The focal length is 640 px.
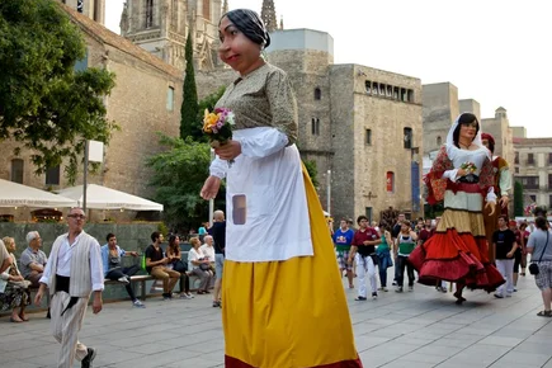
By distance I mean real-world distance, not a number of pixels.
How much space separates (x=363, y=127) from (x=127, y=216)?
2798cm

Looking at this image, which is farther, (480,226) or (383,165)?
(383,165)

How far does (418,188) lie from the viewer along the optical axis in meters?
60.0

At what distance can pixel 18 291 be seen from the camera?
1032cm

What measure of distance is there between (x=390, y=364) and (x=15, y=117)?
14.8 metres

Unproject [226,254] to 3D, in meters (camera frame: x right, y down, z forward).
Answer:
(-0.37, 0.52, 4.78)

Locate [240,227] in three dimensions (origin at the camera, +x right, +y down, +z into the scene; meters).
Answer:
(-0.26, 0.31, 4.60)

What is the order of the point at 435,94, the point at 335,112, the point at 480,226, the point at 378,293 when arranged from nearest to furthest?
the point at 480,226, the point at 378,293, the point at 335,112, the point at 435,94

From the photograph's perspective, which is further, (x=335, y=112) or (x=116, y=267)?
(x=335, y=112)

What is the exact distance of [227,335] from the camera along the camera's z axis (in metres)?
4.63

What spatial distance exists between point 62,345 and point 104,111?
54.5 feet

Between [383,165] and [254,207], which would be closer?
[254,207]

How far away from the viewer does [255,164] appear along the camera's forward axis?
4605 millimetres

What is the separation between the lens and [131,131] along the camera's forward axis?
36177mm

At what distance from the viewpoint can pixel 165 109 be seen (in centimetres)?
3977

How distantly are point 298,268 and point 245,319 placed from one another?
1.69 ft

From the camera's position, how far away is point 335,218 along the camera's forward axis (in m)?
57.8

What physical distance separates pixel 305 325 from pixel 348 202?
171ft

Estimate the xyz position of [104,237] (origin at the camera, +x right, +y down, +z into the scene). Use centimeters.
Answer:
(-510, 160, 1899)

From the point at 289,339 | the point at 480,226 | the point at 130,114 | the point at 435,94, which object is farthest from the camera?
the point at 435,94

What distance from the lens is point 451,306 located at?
38.3 ft

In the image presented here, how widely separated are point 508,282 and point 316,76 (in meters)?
44.8

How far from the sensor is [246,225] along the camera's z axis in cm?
457
